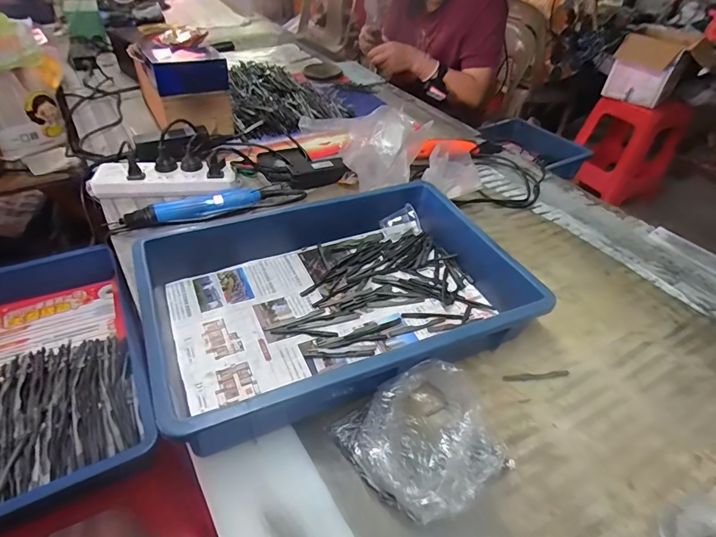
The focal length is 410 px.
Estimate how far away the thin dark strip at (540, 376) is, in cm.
48.2
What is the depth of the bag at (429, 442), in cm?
39.6
